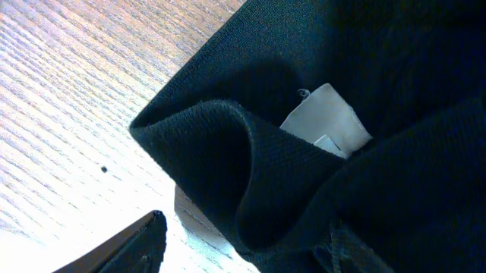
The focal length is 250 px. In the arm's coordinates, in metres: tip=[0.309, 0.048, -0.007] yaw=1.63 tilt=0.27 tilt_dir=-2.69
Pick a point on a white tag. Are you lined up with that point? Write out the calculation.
White tag: at (323, 120)
Where the gripper would land: (242, 223)
Error right in the picture ≈ 0.028 m
Error up in the picture ≈ 0.039 m
Picture right, in the arm's axes = (cos(yaw), sin(yaw)) = (cos(1.63), sin(1.63)) = (-0.059, 0.998)
Picture up, in the arm's axes = (-sin(yaw), cos(yaw)) = (-0.998, -0.059)
Move = error right × picture right + error up × picture up = 0.028 × (-0.059, 0.998) + 0.039 × (-0.998, -0.059) = (-0.041, 0.026) m
Goal = tip + move = (0.309, 0.048) + (-0.041, 0.026) = (0.268, 0.074) m
Distance to move = √((-0.041)² + 0.026²) = 0.049 m
Lined up (within 0.02 m)? 0.049 ≥ 0.02, so no
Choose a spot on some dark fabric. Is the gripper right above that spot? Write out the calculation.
Dark fabric: at (396, 50)
Where the gripper would land: (242, 223)
Error right in the picture ≈ 0.051 m
Error up in the picture ≈ 0.064 m
Picture right, in the arm's axes = (cos(yaw), sin(yaw)) = (cos(1.63), sin(1.63)) = (-0.059, 0.998)
Picture up, in the arm's axes = (-sin(yaw), cos(yaw)) = (-0.998, -0.059)
Move = error right × picture right + error up × picture up = 0.051 × (-0.059, 0.998) + 0.064 × (-0.998, -0.059) = (-0.067, 0.047) m
Goal = tip + move = (0.309, 0.048) + (-0.067, 0.047) = (0.242, 0.095) m
Distance to move = √((-0.067)² + 0.047²) = 0.082 m
Lined up (within 0.02 m)? 0.082 ≥ 0.02, so no
